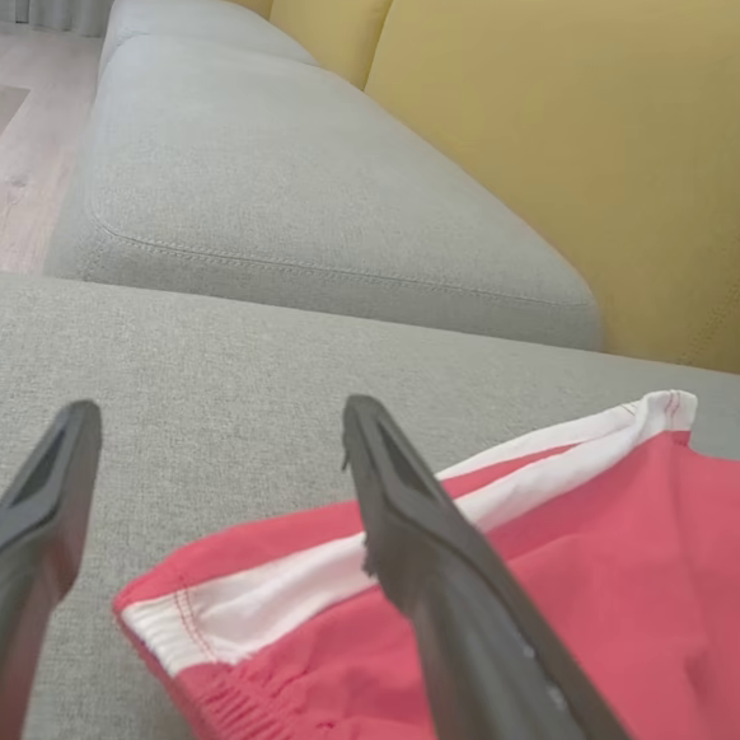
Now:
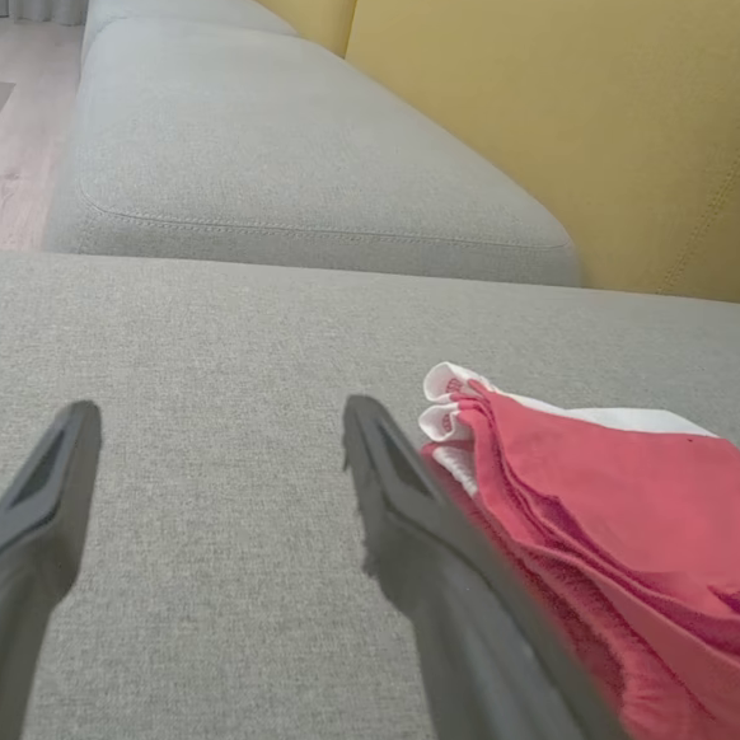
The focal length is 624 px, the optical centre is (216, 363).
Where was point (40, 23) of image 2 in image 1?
[59, 32]
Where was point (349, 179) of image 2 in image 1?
[371, 219]
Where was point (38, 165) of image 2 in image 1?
[47, 175]
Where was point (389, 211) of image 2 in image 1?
[412, 256]
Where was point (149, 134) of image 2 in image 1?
[166, 156]
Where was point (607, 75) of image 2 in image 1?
[640, 132]
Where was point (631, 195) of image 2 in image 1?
[659, 257]
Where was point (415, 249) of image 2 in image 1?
[436, 298]
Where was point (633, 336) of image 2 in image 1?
hidden
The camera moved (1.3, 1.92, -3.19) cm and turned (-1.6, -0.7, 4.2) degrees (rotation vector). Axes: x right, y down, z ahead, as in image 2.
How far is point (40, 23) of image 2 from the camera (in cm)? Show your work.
In image 1: (59, 32)
Lens distortion: small
Corrected for the turn = (59, 32) rotated by (1.6, 0.7, -4.2) degrees = (40, 23)
Parallax in x = 40 - 40 = 0 px, too small to triangulate
Depth by eye ≈ 317.1 cm
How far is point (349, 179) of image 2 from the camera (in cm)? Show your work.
In image 1: (371, 219)
Lens distortion: small
Corrected for the turn = (371, 219) rotated by (1.6, 0.7, -4.2) degrees = (369, 189)
Parallax in x = 369 - 349 = 20 px
Pixels from centre = 369 - 216 = 153 px
Depth = (focal length * move right - pixels from centre * move ahead) / parallax = (624 * 1.3 - 153 * (-3.19)) / 20 = (811.2 - (-488.07)) / 20 = 1299.27 / 20 = 65.0 cm
